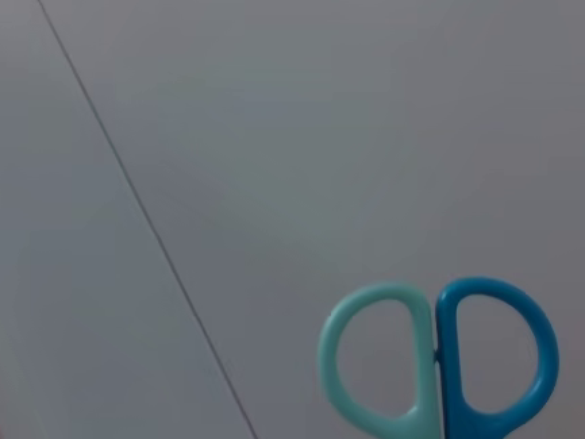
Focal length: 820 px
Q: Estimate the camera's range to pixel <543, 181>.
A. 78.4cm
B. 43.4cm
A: B. 43.4cm
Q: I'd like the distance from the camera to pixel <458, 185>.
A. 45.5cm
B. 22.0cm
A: A. 45.5cm
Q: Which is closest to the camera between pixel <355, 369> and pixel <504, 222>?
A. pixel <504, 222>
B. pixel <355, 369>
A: A. pixel <504, 222>
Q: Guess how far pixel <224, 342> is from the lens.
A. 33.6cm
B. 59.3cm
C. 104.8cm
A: B. 59.3cm
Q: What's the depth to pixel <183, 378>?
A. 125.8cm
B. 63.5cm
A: B. 63.5cm
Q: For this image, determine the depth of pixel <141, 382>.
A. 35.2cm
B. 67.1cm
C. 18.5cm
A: B. 67.1cm
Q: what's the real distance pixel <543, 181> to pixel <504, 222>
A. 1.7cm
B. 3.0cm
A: B. 3.0cm
